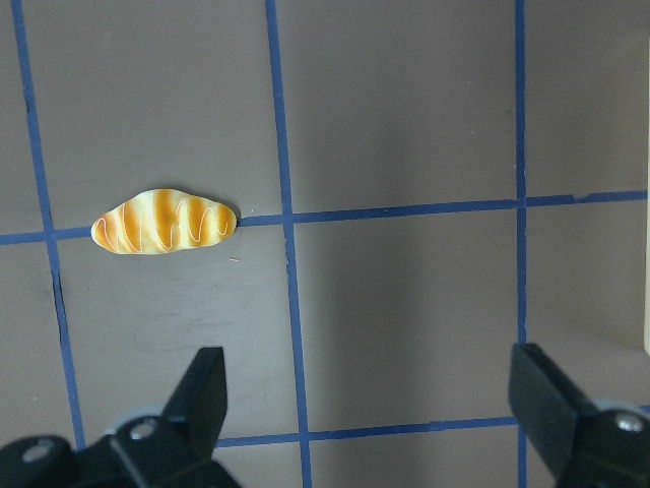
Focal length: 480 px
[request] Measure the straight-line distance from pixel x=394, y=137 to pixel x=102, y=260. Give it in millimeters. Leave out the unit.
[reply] 320
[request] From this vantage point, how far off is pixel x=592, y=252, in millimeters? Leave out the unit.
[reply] 496
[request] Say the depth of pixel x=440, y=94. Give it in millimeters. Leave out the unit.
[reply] 468
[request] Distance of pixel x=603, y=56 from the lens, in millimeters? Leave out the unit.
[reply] 467
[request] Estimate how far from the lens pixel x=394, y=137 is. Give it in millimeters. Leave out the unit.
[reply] 473
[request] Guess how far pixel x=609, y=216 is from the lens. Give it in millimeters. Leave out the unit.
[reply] 491
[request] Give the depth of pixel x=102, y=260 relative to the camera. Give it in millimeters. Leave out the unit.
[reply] 481
